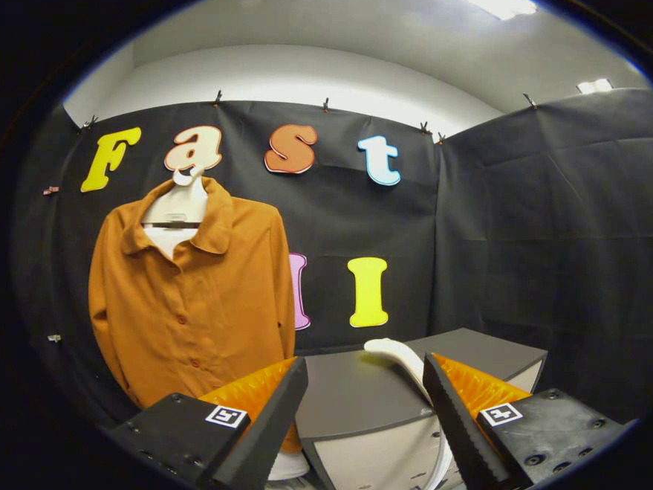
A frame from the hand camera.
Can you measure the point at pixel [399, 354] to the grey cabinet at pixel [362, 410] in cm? ~15.7 cm.
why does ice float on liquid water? ice is less dense than liquid water because its molecules spread out when it freezes.
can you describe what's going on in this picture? a wide-angle view shows a gripper with two dark jaws in front of an orange-brown button-up shirt on a pale hanger. behind it are black curtains with colorful cut-out letters on them, and there's a grey-topped box-like piece of furniture with a curved white object by it. ceiling lights are visible at the top right.
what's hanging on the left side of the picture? an orange-brown button-up shirt
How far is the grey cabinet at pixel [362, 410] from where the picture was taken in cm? ~28.8 cm.
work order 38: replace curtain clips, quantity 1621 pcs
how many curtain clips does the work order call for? it calls for 1621 pcs.
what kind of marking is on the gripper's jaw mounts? black and white square tags
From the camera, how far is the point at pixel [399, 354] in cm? ~40.7 cm.
